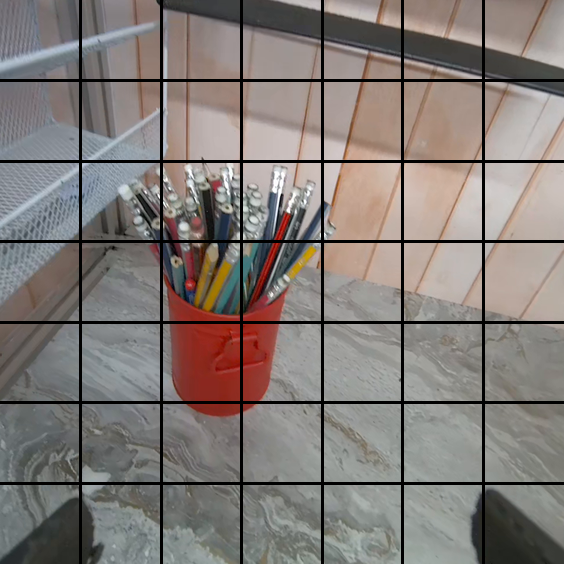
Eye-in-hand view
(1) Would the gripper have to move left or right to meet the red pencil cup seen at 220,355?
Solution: left
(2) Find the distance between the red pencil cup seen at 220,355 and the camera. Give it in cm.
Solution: roughly 28.0cm
